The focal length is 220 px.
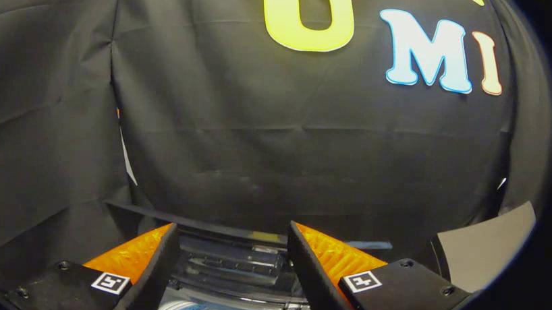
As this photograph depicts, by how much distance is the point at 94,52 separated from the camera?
39.4 cm

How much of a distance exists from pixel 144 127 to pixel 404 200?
988 mm

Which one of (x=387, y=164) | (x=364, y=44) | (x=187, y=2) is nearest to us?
(x=187, y=2)

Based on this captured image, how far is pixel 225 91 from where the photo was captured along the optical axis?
0.594 metres

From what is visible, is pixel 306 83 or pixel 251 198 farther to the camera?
pixel 251 198

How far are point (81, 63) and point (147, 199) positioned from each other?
58.1cm

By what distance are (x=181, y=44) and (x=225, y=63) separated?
146mm

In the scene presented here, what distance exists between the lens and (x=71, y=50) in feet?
1.033

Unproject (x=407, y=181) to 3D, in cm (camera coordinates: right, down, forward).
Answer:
(50.5, 12.5, 70.9)

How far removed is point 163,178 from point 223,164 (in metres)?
0.212

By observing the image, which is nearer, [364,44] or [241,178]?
[364,44]

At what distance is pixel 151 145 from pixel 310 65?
56.3 centimetres

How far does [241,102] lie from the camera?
614 mm

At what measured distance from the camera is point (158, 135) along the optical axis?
0.596 metres

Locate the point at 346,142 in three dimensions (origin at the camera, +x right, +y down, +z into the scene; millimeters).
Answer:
(230, -42, 679)

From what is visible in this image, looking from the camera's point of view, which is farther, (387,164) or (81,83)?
(387,164)

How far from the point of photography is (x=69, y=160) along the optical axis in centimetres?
39.8

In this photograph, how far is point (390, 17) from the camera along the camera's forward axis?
46.6cm

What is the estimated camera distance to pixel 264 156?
0.706 m

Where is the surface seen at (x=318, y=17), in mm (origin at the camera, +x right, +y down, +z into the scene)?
(147, -446, 501)

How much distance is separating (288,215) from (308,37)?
2.263 feet

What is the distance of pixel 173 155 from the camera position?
0.634 m

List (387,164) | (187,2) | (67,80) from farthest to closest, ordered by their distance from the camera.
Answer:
1. (387,164)
2. (187,2)
3. (67,80)
